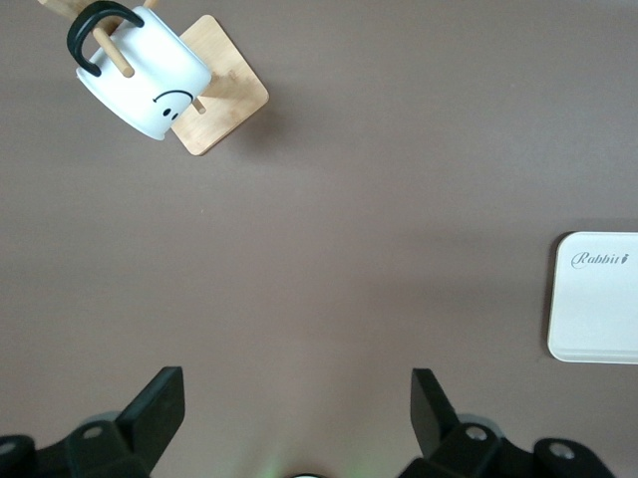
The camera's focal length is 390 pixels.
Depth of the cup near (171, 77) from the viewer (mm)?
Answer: 353
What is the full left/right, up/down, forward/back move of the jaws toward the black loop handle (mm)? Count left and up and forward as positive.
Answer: (184, 219, 163)
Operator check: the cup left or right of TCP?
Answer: left
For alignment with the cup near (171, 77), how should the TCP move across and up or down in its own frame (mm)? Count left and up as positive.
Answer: (128, 198)
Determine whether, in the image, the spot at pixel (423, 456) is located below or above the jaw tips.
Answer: below
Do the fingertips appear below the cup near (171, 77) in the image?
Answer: yes
